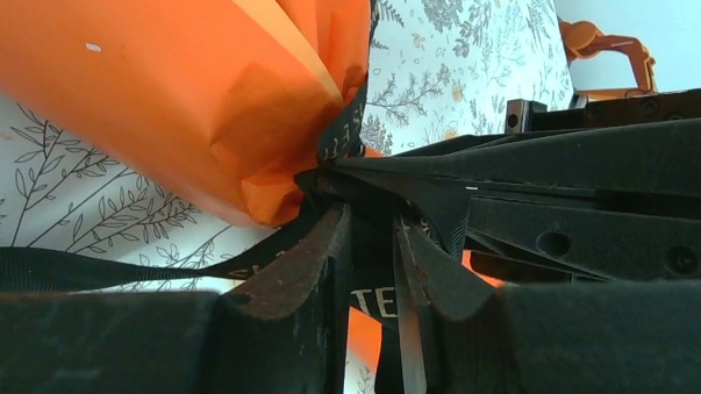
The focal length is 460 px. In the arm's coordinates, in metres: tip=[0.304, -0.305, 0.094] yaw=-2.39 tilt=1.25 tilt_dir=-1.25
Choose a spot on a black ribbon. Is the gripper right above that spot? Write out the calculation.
Black ribbon: at (93, 267)
Going straight down, the gripper lands at: (371, 215)
Gap right in the picture ≈ -0.052 m
Gap up in the picture ≈ -0.018 m
Picture right, in the arm's axes = (cos(yaw), sin(yaw)) = (cos(-2.39), sin(-2.39)) = (-0.731, -0.683)
Picture up, in the arm's axes = (-sin(yaw), cos(yaw)) = (0.683, -0.731)
Move = gap right × picture right + gap up × picture up = -0.052 × (-0.731, -0.683) + (-0.018) × (0.683, -0.731) = (0.026, 0.049) m
New position = tip + move = (0.304, -0.305) + (0.026, 0.049) = (0.330, -0.256) m
Length of the move = √(0.026² + 0.049²) = 0.055 m
Lined up (within 0.02 m)? 0.055 ≥ 0.02, so no
